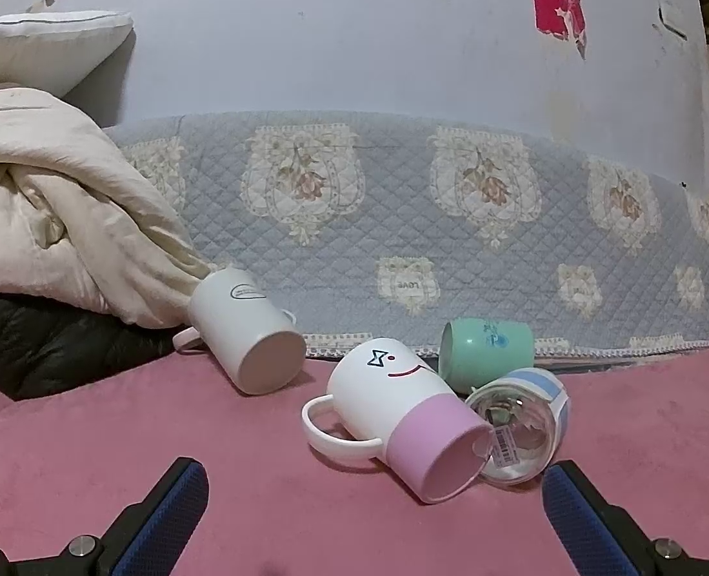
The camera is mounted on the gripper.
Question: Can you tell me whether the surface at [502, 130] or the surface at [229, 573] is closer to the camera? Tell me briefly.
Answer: That would be the surface at [229, 573].

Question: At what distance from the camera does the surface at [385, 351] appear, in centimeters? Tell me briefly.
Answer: I'd estimate 27.6 centimeters.

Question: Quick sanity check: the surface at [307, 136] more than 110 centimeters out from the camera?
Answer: No

